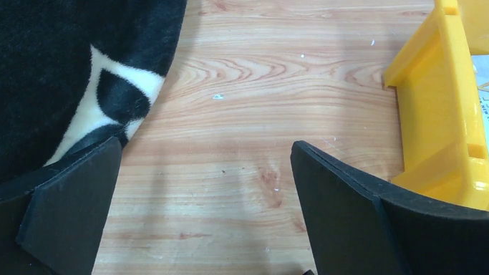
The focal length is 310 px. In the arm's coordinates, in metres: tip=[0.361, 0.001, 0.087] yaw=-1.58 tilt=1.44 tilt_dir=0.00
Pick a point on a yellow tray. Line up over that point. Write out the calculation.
Yellow tray: at (447, 174)
Where the gripper would land: (210, 192)
Offset right in the picture ≈ 0.117 m
Offset up in the picture ≈ -0.011 m (as if seen from straight overhead; perspective puts the point's pixel above the landing spot)
Picture right, in the arm's axes = (cos(yaw), sin(yaw)) = (cos(-1.58), sin(-1.58)) = (-0.009, -1.000)
Picture up, in the arm's axes = (-sin(yaw), cos(yaw)) = (1.000, -0.009)
Move = offset right * picture right + offset up * picture up = 0.117 * (-0.009, -1.000) + (-0.011) * (1.000, -0.009) = (-0.012, -0.117) m
Target = tip + move = (0.361, 0.001) + (-0.012, -0.117) = (0.349, -0.116) m
Distance to move = sqrt((-0.012)^2 + (-0.117)^2) = 0.118 m
Lined up to begin with (within 0.02 m)? 0.118 >= 0.02, so no
